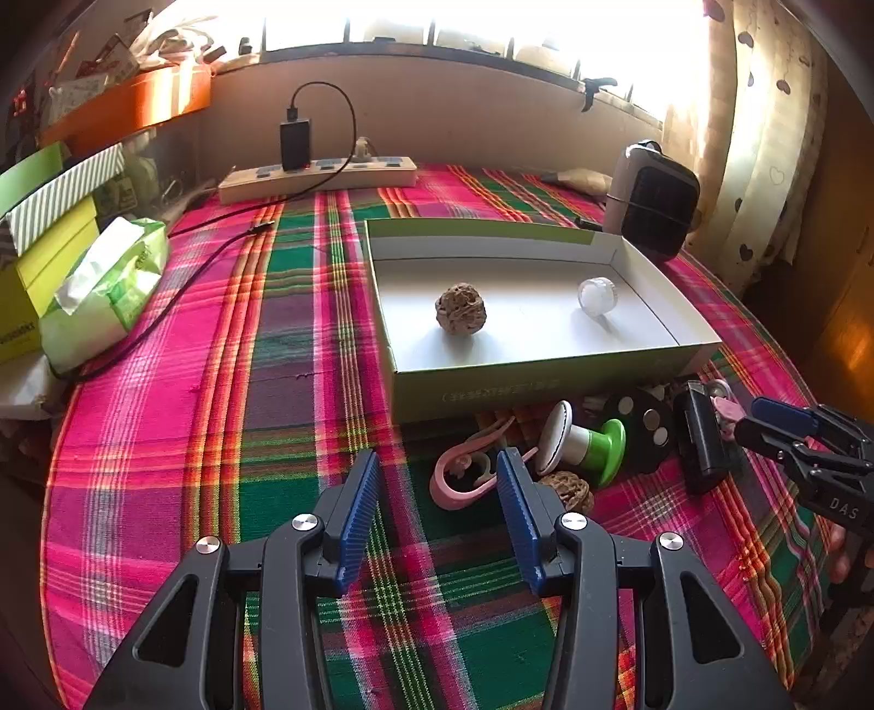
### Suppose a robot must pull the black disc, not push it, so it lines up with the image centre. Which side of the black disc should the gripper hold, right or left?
left

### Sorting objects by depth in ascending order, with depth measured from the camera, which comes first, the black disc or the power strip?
the black disc

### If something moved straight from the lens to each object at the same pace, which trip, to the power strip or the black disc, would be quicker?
the black disc

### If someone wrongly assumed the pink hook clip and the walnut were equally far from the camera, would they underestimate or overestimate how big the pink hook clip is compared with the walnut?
overestimate

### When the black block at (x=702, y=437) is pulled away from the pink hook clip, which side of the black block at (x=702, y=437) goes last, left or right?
left

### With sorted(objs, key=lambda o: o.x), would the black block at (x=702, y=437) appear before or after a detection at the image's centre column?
after

